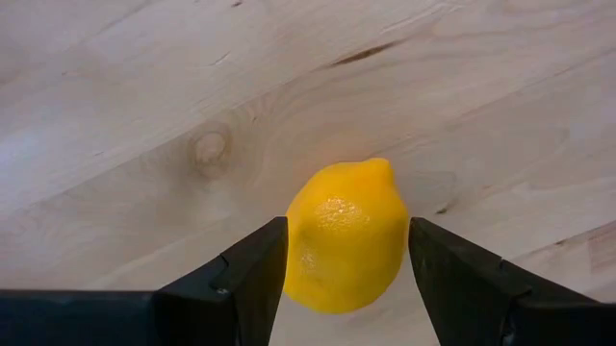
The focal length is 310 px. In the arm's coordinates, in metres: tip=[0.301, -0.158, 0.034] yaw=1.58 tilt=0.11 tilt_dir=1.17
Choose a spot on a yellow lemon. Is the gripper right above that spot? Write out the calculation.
Yellow lemon: at (347, 239)
Spot straight below the gripper: (339, 228)
Offset right in the picture ≈ 0.003 m
Offset up in the picture ≈ -0.004 m
Picture right, in the arm's axes = (cos(yaw), sin(yaw)) = (cos(1.58), sin(1.58)) = (-0.009, 1.000)
Picture up, in the arm's axes = (-sin(yaw), cos(yaw)) = (-1.000, -0.009)
Move = offset right × picture right + offset up × picture up = 0.003 × (-0.009, 1.000) + (-0.004) × (-1.000, -0.009) = (0.004, 0.003) m
New position = tip + move = (0.301, -0.158) + (0.004, 0.003) = (0.305, -0.155) m
Length of the move = √(0.004² + 0.003²) = 0.005 m
Lined up (within 0.02 m)? 0.005 < 0.02, so yes
